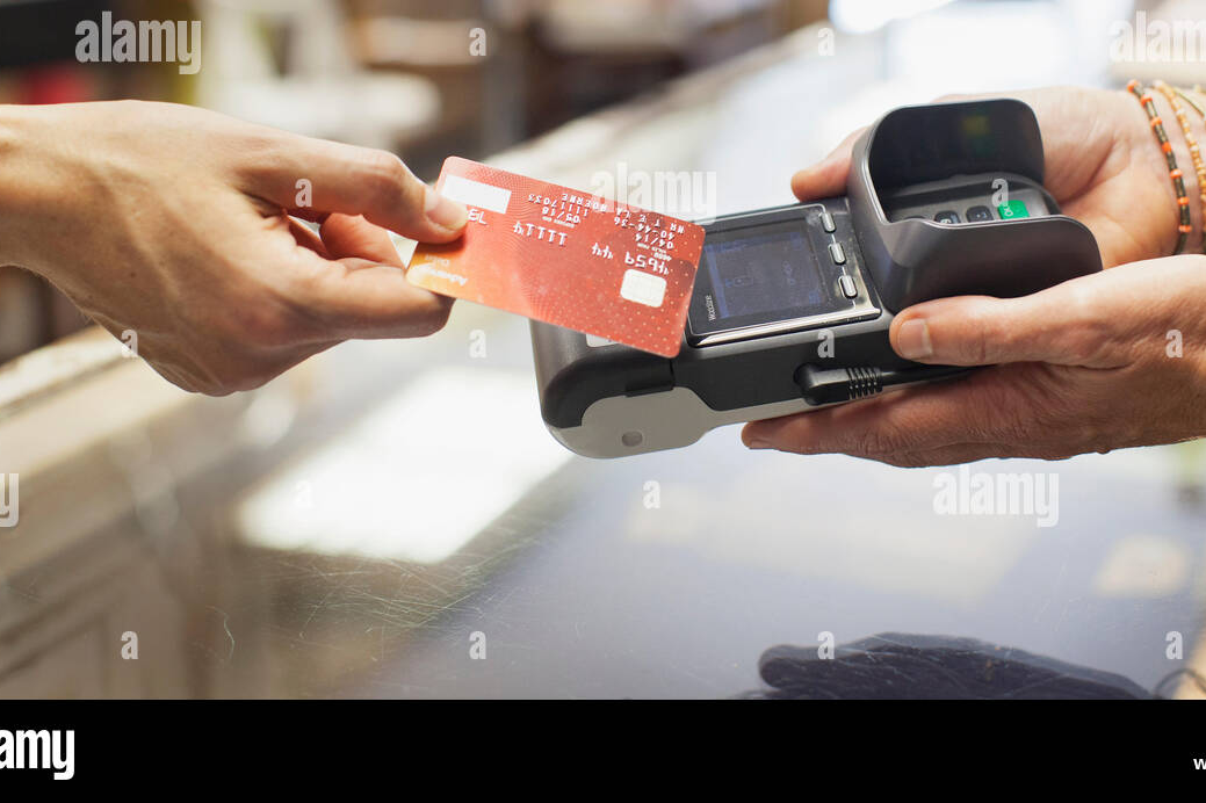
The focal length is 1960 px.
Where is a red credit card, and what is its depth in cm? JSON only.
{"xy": [564, 259], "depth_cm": 58.3}
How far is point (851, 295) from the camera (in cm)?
60.0
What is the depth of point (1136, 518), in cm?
62.1
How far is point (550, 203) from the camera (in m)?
0.596
